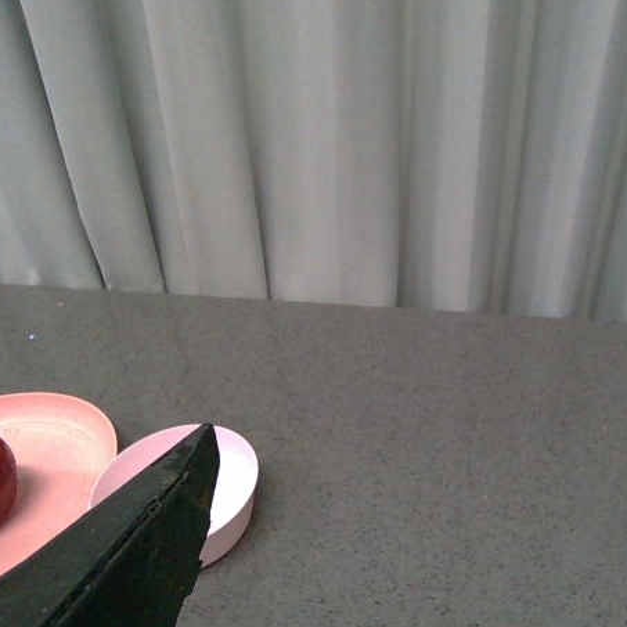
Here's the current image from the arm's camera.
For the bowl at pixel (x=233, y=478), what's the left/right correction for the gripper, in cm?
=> left: 13.2
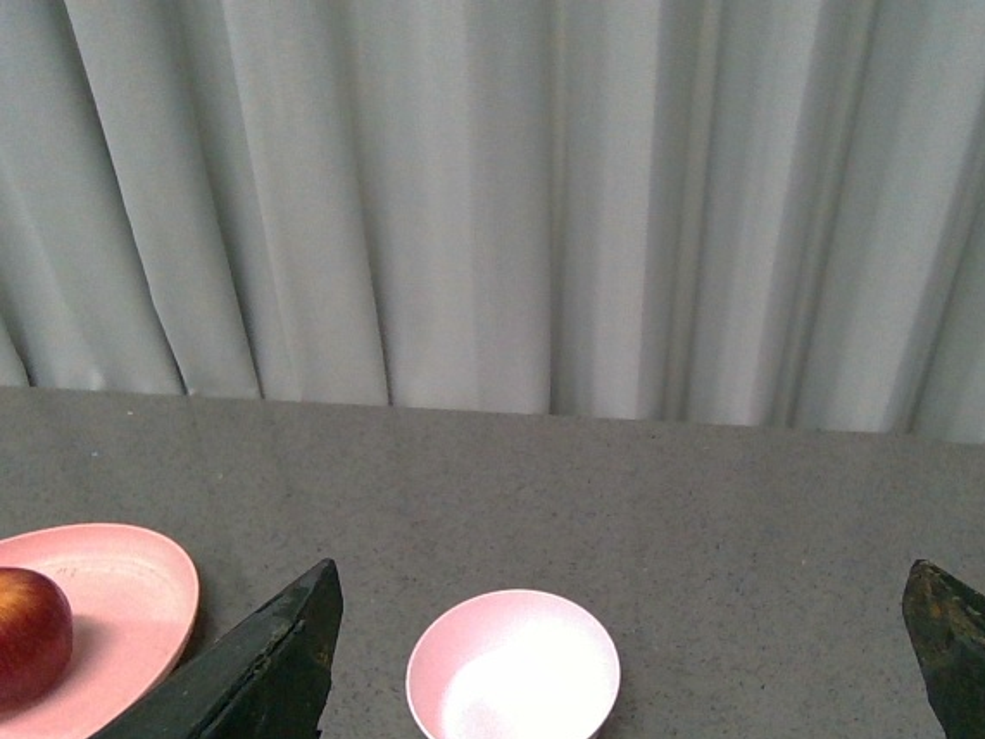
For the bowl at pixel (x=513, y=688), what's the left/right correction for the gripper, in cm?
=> left: 3.3
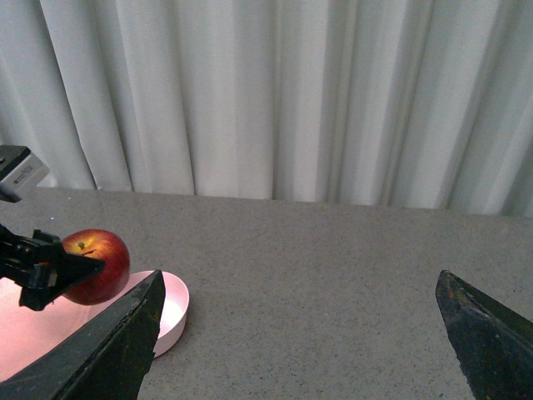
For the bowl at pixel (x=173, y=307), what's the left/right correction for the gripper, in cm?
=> left: 13.1
